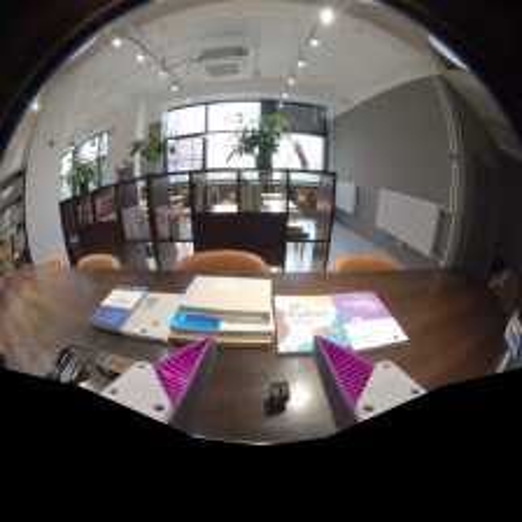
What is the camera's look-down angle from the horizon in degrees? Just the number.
24
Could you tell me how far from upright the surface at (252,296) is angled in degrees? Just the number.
89
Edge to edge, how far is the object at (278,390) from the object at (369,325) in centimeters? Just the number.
22.0
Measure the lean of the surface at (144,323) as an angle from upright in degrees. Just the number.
90
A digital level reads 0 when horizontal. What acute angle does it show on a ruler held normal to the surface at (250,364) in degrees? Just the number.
90
